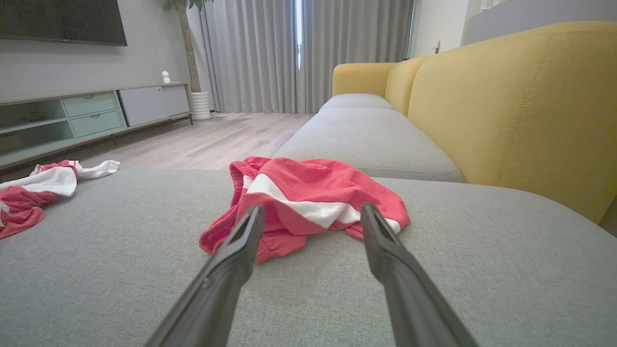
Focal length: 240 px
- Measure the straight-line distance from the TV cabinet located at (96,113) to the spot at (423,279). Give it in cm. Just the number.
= 256.0
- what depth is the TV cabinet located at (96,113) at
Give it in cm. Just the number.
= 183.6
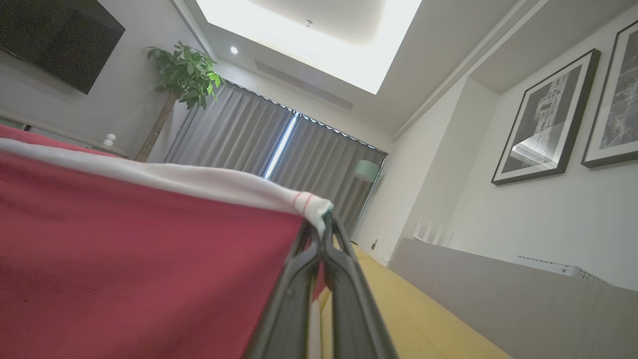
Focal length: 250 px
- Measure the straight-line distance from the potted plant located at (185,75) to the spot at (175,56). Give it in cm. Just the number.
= 22.7
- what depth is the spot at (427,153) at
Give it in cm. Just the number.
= 190.3
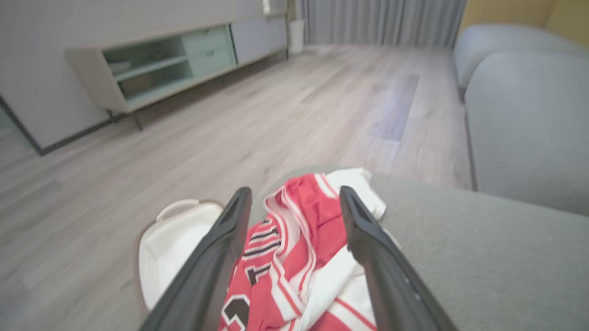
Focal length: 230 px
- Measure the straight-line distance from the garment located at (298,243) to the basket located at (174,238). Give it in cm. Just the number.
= 53.4
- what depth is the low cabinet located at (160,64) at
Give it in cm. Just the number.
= 147.7
